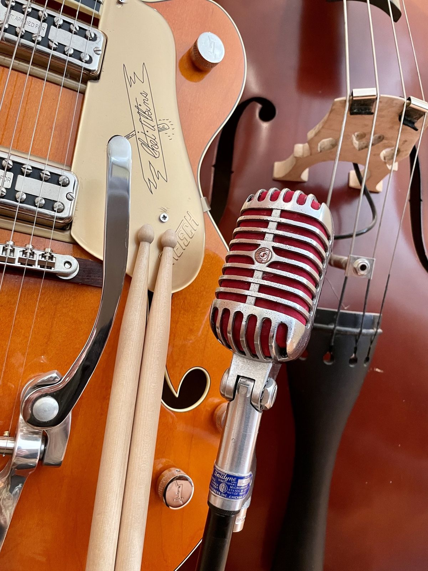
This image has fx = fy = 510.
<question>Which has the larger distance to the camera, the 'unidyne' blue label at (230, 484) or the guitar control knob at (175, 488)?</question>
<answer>the guitar control knob</answer>
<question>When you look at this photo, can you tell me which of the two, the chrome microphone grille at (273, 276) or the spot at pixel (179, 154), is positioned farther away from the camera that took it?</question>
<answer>the spot at pixel (179, 154)</answer>
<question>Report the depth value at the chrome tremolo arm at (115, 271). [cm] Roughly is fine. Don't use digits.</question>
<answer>thirty-four centimetres</answer>
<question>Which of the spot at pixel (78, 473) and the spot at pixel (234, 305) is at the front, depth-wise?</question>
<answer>the spot at pixel (234, 305)</answer>
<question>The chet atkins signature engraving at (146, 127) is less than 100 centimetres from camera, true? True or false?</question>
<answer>true</answer>
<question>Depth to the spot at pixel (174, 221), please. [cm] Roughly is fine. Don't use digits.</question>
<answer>forty centimetres</answer>
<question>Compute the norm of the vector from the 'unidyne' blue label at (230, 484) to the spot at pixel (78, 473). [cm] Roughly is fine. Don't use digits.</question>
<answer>eleven centimetres</answer>
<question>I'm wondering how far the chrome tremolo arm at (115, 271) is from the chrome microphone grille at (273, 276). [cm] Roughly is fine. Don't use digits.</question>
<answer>eleven centimetres</answer>
